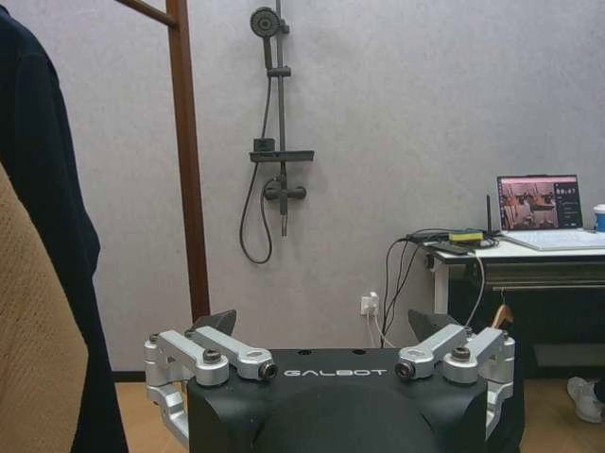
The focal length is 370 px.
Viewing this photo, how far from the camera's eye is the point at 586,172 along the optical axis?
1651mm

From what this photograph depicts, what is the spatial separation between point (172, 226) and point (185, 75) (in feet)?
3.200

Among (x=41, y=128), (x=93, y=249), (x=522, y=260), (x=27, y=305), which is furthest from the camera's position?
(x=522, y=260)

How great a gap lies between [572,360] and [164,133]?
2.211 m

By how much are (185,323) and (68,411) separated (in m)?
1.537

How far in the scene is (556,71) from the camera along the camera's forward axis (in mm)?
1594

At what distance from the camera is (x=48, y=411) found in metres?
0.327

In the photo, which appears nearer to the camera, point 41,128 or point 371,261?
point 41,128

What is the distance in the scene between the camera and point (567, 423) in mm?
1497

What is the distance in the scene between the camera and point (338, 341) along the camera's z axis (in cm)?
180.4

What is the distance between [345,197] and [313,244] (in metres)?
0.264

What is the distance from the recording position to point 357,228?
172.3 cm

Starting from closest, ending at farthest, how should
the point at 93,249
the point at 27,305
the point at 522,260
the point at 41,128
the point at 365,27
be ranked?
1. the point at 27,305
2. the point at 41,128
3. the point at 93,249
4. the point at 522,260
5. the point at 365,27

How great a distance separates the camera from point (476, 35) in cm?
158.5

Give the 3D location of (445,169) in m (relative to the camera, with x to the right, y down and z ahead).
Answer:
(0.635, -0.279, 1.671)

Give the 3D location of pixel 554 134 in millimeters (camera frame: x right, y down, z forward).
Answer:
(1105, -430, 1632)

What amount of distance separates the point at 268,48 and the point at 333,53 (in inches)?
11.41

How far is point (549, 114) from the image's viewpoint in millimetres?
1621

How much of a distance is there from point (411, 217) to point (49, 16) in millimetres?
1854

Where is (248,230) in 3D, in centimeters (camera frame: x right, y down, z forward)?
(-26.2, -0.3, 174.0)

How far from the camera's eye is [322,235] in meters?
1.733

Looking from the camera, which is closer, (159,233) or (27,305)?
(27,305)
